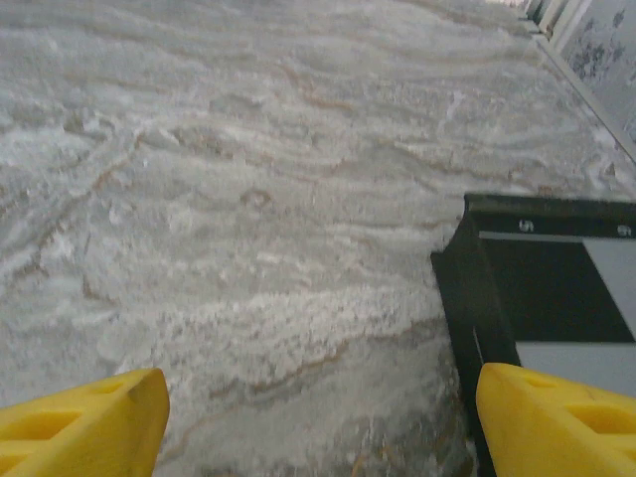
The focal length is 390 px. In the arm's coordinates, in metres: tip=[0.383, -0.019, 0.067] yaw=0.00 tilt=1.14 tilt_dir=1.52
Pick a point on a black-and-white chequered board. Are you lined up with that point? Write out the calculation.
Black-and-white chequered board: at (547, 298)
Where the gripper would land if it went straight down: (310, 435)
Gap right in the image ≈ 0.073 m
Gap up in the image ≈ 0.031 m
Image right, in the arm's axes = (cos(yaw), sin(yaw)) = (cos(0.00), sin(0.00)) = (1.000, 0.000)
Image up, in the arm's axes = (-sin(yaw), cos(yaw)) = (0.000, 1.000)
Move = gap right × image right + gap up × image up = 0.073 × (1.000, 0.000) + 0.031 × (0.000, 1.000) = (0.073, 0.031) m
Target = tip + move = (0.383, -0.019) + (0.073, 0.031) = (0.456, 0.012) m
Distance to move = √(0.073² + 0.031²) = 0.079 m
Lined up (within 0.02 m)? 0.079 ≥ 0.02, so no
